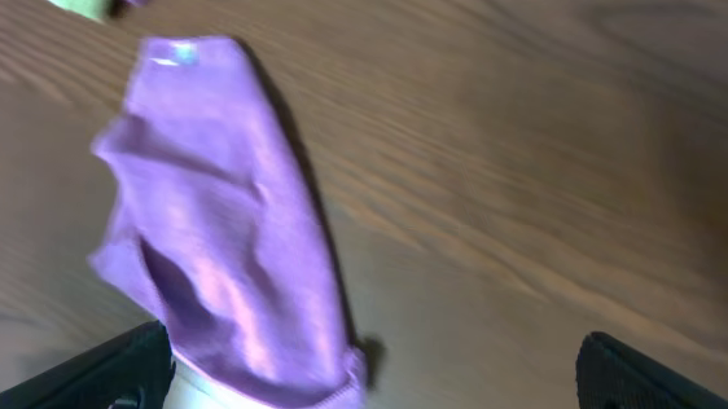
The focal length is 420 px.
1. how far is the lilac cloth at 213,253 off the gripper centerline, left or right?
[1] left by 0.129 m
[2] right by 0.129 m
1
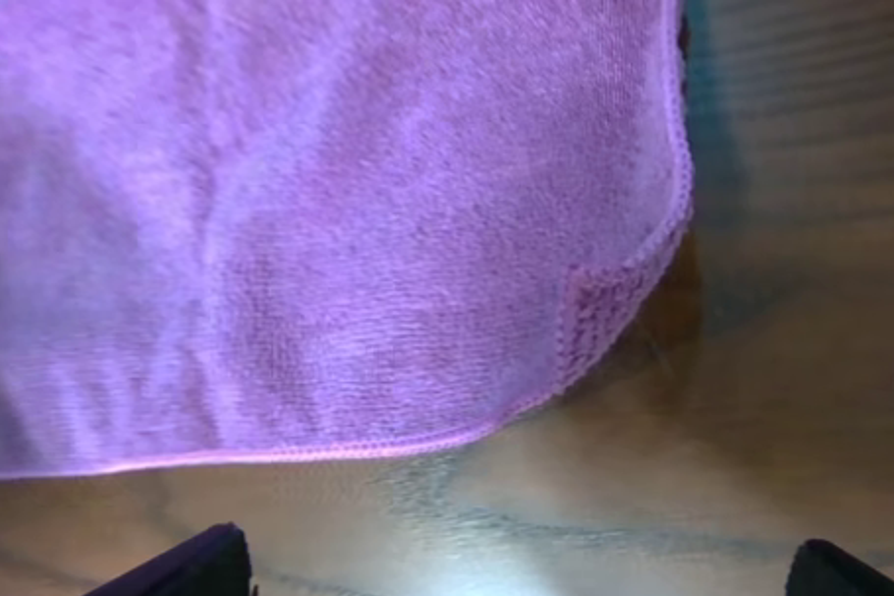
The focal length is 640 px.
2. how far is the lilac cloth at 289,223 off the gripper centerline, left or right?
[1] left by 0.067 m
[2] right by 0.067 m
1
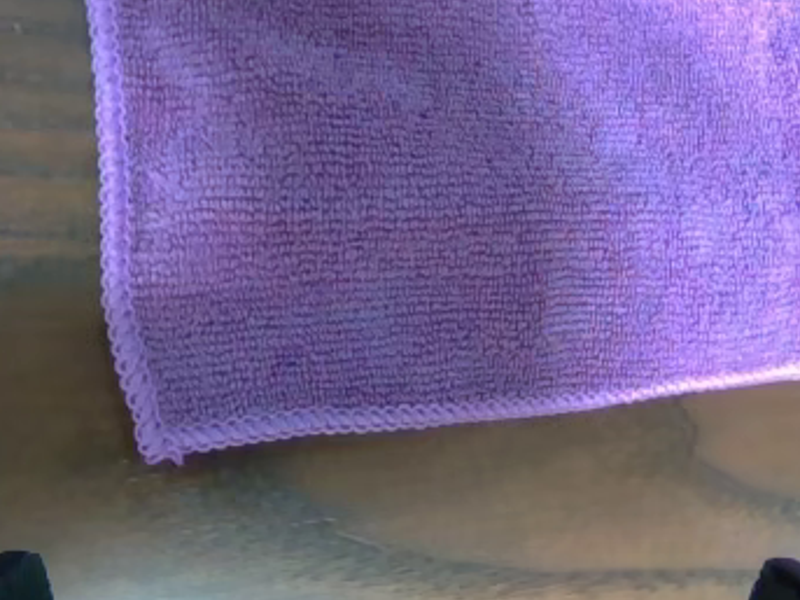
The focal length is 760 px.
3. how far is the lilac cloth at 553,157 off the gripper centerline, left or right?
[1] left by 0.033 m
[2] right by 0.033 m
2
